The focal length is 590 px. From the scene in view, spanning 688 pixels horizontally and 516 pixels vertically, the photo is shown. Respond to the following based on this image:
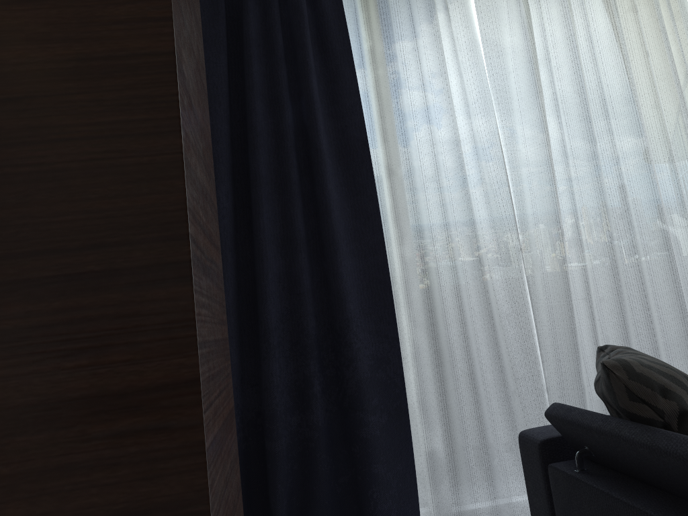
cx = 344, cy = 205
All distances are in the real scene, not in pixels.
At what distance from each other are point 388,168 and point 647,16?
150cm

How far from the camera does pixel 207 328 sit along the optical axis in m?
0.83

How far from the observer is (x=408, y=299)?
250 centimetres

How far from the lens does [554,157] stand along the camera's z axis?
8.86 feet

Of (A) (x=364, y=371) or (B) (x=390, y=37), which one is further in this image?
(B) (x=390, y=37)

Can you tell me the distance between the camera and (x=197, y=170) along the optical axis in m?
0.91

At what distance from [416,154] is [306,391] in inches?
43.9

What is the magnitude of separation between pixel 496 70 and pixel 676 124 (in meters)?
0.89

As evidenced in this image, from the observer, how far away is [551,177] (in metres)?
2.58

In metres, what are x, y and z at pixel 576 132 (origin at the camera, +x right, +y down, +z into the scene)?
(1.07, -0.34, 2.72)

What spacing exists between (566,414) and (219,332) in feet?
3.64

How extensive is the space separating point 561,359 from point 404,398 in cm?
70

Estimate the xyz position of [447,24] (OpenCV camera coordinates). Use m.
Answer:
(0.48, -0.83, 2.72)

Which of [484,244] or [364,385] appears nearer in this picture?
[364,385]

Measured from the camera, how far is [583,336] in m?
2.54

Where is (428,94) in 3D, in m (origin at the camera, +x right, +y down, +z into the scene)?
(0.38, -0.50, 2.66)

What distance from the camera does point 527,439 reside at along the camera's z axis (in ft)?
6.07

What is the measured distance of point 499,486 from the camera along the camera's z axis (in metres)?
2.35

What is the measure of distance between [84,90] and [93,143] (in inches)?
2.9

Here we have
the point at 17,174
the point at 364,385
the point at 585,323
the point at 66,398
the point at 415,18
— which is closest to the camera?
the point at 66,398

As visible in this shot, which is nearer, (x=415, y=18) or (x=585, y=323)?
(x=585, y=323)

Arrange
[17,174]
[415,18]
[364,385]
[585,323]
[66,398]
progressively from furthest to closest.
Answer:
[415,18] → [585,323] → [364,385] → [17,174] → [66,398]

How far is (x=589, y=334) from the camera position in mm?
2519
